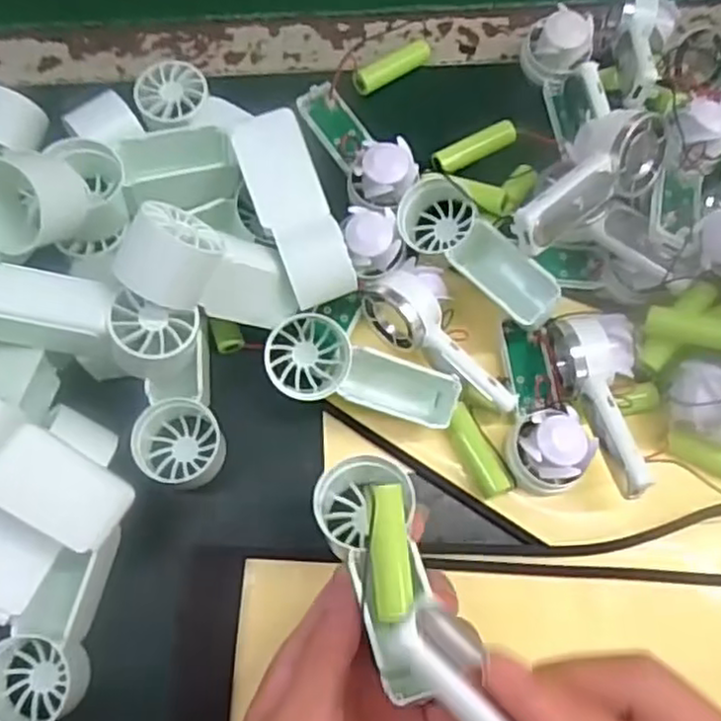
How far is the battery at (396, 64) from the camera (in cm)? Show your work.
Edge pixels: (354, 85), (430, 48)
Actual size ≈ 5.1 cm
Size in pixels = √((430 - 354)² + (85 - 48)²) = 85 px
Focal length ≈ 700 px
Depth = focal length × actual size / size in pixels = 700 × 5.1 / 85 = 42.0 cm
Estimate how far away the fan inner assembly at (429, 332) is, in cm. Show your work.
Edge pixels: (393, 270), (508, 413)
Actual size ≈ 9.3 cm
Size in pixels = √((508 - 393)² + (413 - 270)²) = 184 px
Depth = focal length × actual size / size in pixels = 700 × 9.3 / 184 = 35.4 cm
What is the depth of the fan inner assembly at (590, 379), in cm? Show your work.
Edge pixels: (603, 314), (625, 497)
Actual size ≈ 9.0 cm
Size in pixels = √((625 - 603)² + (497 - 314)²) = 184 px
Depth = focal length × actual size / size in pixels = 700 × 9.0 / 184 = 34.2 cm
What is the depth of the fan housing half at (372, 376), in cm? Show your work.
Edge pixels: (266, 341), (457, 404)
Actual size ≈ 10.3 cm
Size in pixels = √((457 - 266)² + (404 - 341)²) = 201 px
Depth = focal length × actual size / size in pixels = 700 × 10.3 / 201 = 35.9 cm
